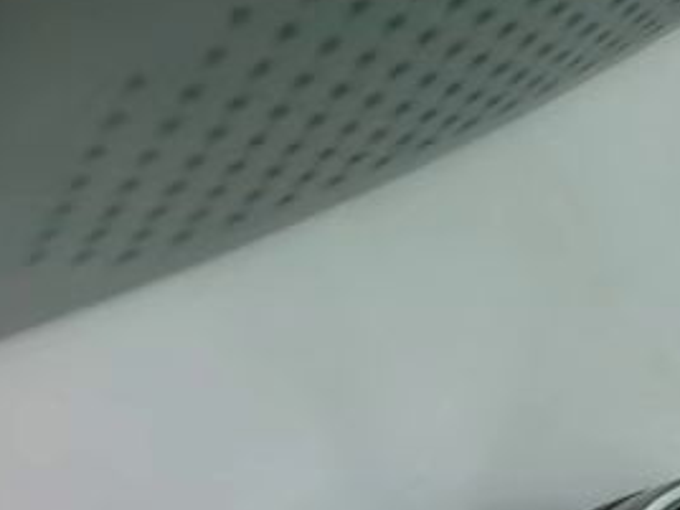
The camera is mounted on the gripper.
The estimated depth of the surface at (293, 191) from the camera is 27.1 cm.
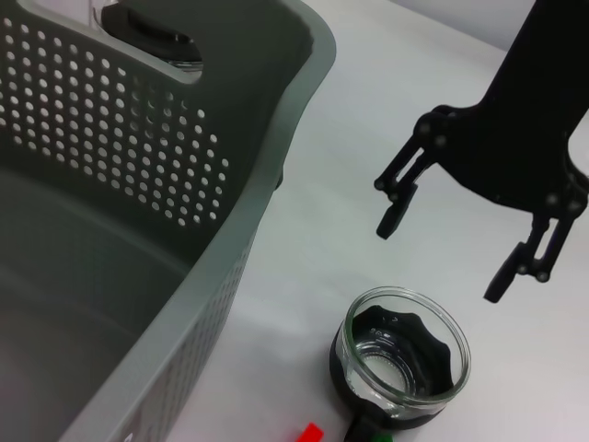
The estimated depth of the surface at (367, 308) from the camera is 34.2 cm.
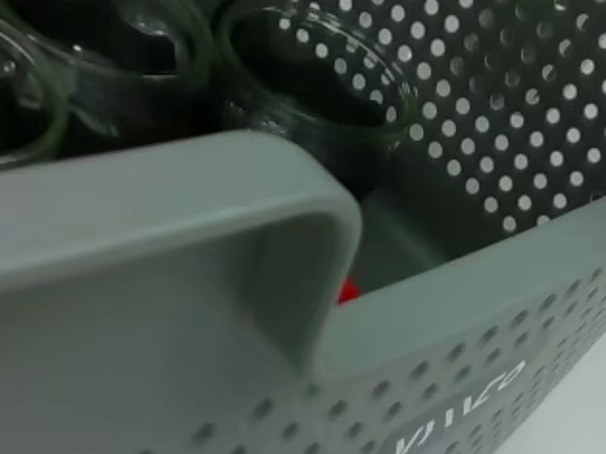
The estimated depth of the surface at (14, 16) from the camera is 35.6 cm.
